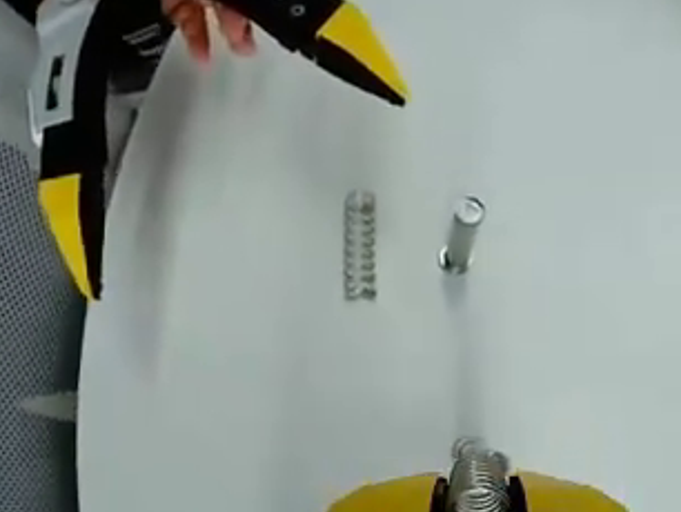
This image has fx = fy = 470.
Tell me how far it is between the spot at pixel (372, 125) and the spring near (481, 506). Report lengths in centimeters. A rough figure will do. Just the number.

21

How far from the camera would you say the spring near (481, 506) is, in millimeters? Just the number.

103

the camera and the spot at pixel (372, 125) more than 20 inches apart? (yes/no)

No

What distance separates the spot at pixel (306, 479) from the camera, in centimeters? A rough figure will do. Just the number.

20

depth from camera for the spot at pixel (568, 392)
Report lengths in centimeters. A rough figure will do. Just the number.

20

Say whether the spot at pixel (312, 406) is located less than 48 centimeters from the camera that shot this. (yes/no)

Yes

